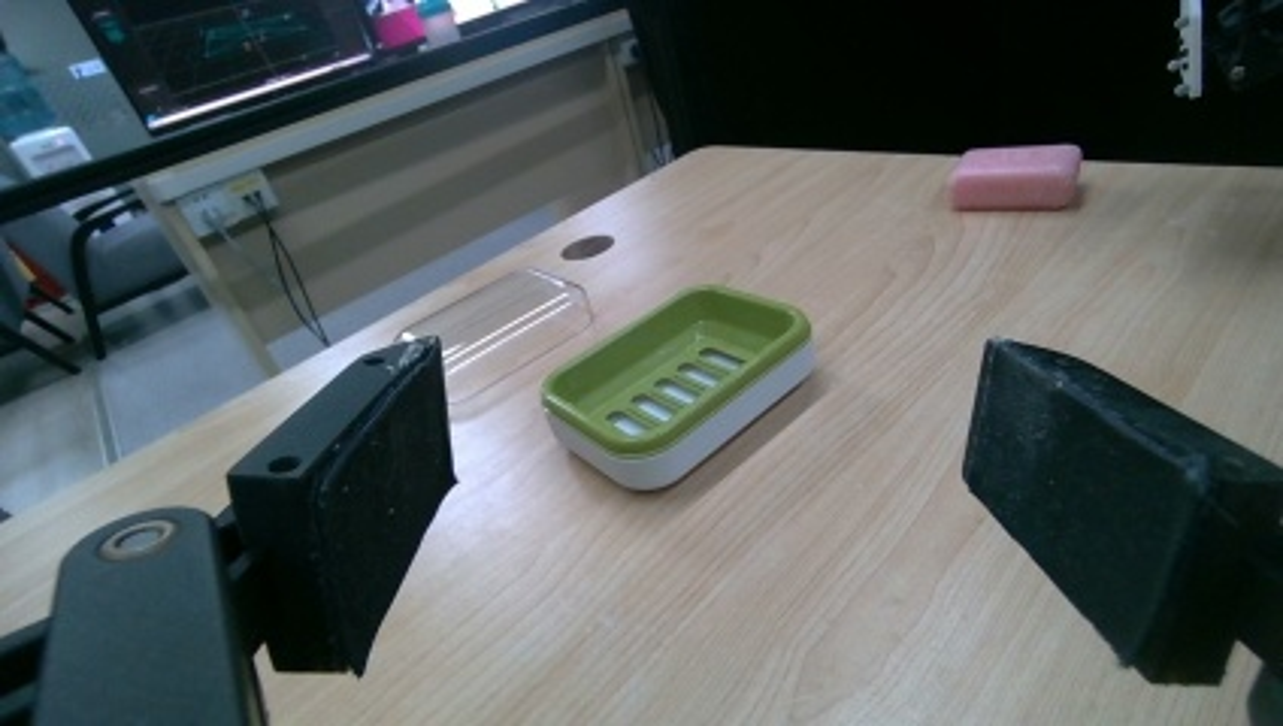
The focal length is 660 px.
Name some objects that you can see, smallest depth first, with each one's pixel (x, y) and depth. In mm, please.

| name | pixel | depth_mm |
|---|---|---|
| green soap dish | [661, 394] | 358 |
| pink sponge | [1033, 176] | 430 |
| clear plastic lid | [515, 319] | 479 |
| computer monitor | [180, 62] | 1508 |
| black chair | [110, 252] | 2475 |
| black chair | [13, 288] | 2511 |

